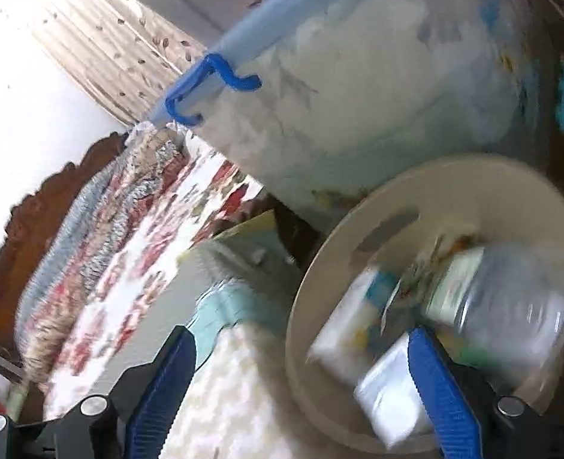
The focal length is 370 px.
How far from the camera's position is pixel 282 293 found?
20.24 inches

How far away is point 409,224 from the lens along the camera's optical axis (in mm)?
317

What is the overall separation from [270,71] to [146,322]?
40.2cm

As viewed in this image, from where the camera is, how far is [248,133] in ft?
1.452

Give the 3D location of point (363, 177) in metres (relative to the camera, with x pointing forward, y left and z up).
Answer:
(0.401, -0.090, 0.058)

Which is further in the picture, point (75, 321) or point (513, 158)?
point (75, 321)

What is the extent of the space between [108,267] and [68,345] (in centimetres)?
37.1

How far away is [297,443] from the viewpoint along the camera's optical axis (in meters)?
0.192

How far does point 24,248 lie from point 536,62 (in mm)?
2578

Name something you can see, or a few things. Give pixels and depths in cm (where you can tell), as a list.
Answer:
- clear plastic bottle (509, 302)
- round beige wastebasket (331, 266): 31.6 cm

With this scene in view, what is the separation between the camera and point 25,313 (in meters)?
1.706

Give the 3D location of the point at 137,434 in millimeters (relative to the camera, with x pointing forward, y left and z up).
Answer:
(71, 34, -46)

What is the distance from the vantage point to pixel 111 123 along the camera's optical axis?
2.338m

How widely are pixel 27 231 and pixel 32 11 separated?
4.635 feet

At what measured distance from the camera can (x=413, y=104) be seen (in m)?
0.283

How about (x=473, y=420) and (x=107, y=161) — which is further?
(x=107, y=161)

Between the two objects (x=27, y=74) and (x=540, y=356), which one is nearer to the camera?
(x=540, y=356)

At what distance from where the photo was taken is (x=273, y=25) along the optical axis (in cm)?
24.5
